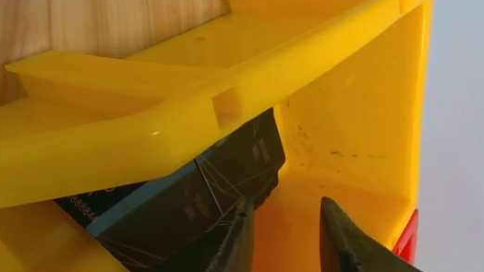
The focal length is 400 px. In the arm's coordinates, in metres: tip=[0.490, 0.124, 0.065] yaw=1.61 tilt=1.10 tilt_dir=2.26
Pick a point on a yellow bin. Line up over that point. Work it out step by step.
Yellow bin: pixel (315, 50)
Going straight down, the gripper lands at: (203, 179)
Error right in the image ≈ -0.027 m (measured parallel to the ground, though from here the point appears right of the landing spot)
Error up in the image ≈ 0.058 m
Image right, in the arm's axes = (cos(yaw), sin(yaw)) = (cos(1.61), sin(1.61)) = (-0.039, 0.999)
Image up, in the arm's axes = (-sin(yaw), cos(yaw)) = (-0.999, -0.039)
Move = error right * image right + error up * image up = -0.027 * (-0.039, 0.999) + 0.058 * (-0.999, -0.039) = (-0.057, -0.029) m
Target = tip + move = (0.490, 0.124) + (-0.057, -0.029) = (0.433, 0.095) m
Length of the move = sqrt((-0.057)^2 + (-0.029)^2) = 0.064 m
Lined up already (within 0.02 m)? 0.064 >= 0.02, so no
